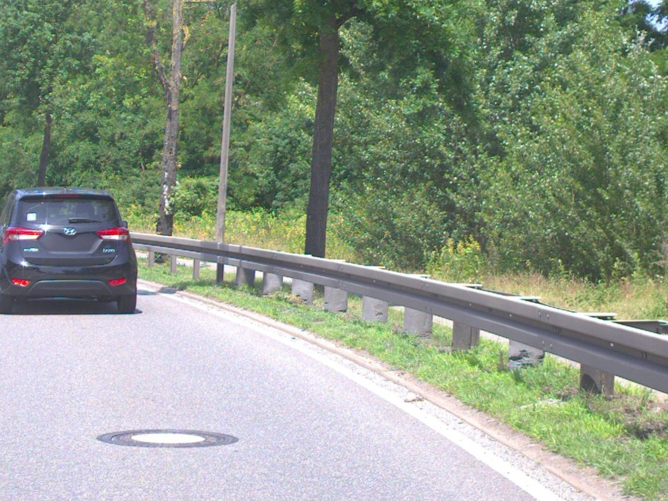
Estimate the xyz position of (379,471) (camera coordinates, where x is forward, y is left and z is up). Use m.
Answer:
(10.60, -0.25, -1.20)

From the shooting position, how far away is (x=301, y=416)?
13.1 meters

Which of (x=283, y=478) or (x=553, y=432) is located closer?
(x=283, y=478)

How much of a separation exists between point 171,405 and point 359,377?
2.56 meters

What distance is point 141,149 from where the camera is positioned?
78.5 m

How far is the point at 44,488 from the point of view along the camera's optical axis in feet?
32.4

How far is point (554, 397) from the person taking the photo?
43.2 ft

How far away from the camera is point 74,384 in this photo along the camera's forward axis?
592 inches

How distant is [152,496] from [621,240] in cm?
2349

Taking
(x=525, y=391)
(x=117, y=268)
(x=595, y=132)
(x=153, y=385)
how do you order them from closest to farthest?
(x=525, y=391) < (x=153, y=385) < (x=117, y=268) < (x=595, y=132)

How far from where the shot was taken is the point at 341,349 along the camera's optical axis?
18.4 metres

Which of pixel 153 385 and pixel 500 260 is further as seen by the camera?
pixel 500 260

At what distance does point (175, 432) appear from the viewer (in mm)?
12252

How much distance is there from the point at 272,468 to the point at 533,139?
24.5 m

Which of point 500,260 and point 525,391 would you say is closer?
point 525,391

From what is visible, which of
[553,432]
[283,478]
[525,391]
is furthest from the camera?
[525,391]

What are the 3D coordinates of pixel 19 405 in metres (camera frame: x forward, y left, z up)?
(13.59, 2.22, -1.08)

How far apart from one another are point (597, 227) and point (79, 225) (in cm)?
1200

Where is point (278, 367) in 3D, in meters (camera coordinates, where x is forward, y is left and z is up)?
(16.71, 0.48, -1.00)

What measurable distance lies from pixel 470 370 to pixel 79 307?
10.3m

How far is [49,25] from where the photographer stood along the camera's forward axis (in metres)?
48.5

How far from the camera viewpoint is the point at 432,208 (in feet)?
122

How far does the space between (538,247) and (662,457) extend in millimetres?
24287
